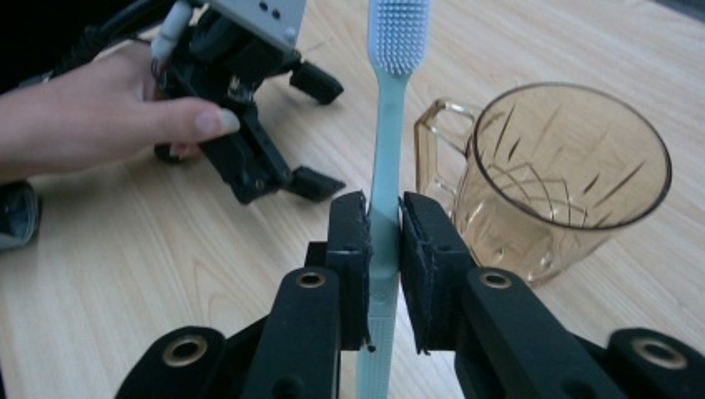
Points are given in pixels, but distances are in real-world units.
the point at column 283, row 80 distance from the point at column 92, row 278: 21.8 centimetres
the point at column 479, row 310 distance from the point at column 185, row 62: 20.4 centimetres
the point at column 689, row 226 distance from the point at column 102, row 321: 38.3 centimetres
